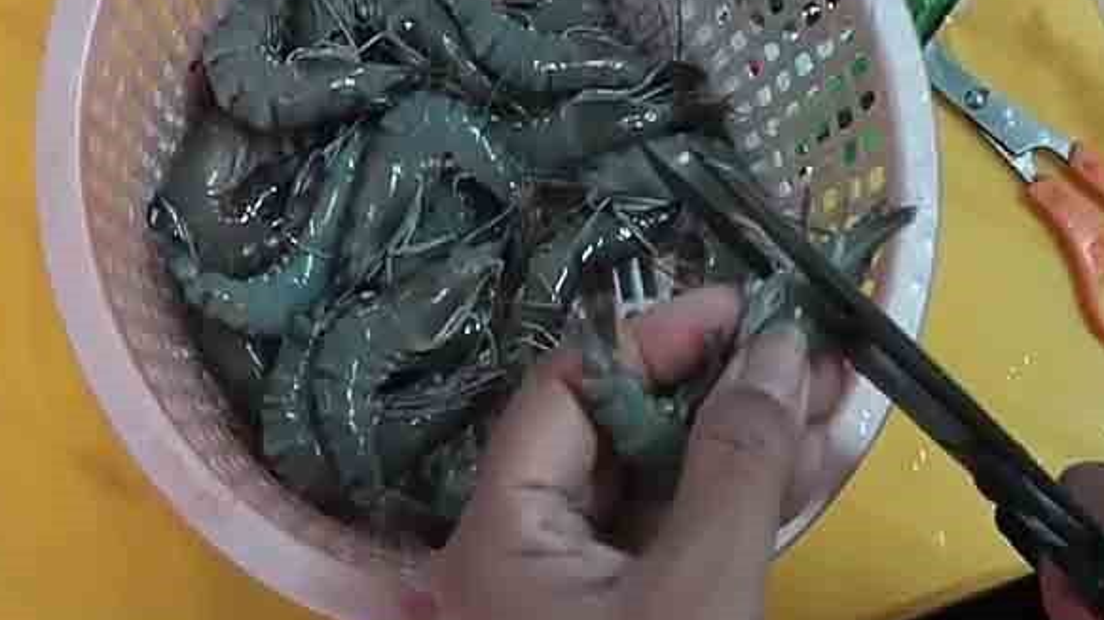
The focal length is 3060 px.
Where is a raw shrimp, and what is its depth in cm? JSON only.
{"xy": [678, 406], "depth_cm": 80.6}
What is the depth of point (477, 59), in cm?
94.2
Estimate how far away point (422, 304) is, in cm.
90.4
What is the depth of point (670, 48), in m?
0.947
